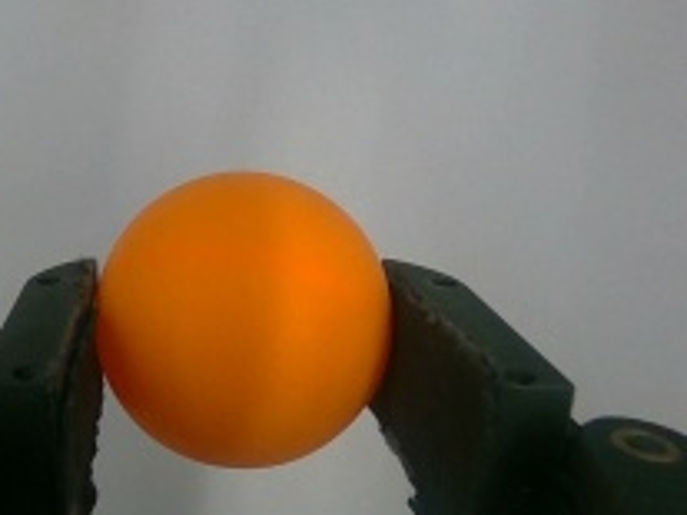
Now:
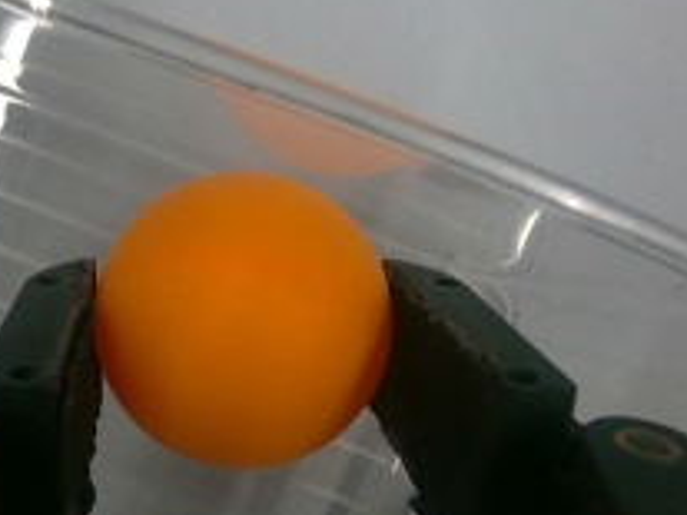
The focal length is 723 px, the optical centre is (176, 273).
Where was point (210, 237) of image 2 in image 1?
moved
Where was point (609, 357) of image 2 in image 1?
out of view
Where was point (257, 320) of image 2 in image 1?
moved
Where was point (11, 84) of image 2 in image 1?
out of view
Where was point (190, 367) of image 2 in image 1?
moved
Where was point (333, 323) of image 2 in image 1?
moved
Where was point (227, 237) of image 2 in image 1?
moved
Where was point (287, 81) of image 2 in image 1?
out of view
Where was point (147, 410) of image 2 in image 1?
on the gripper
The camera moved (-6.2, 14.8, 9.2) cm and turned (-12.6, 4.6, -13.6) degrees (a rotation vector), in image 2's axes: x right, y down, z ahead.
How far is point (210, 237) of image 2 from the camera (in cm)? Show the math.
In image 1: it moved, so can't triangulate
Depth by eye ≈ 8.2 cm
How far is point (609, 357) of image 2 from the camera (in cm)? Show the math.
In image 1: out of view, so can't triangulate
Depth by eye ≈ 14.2 cm
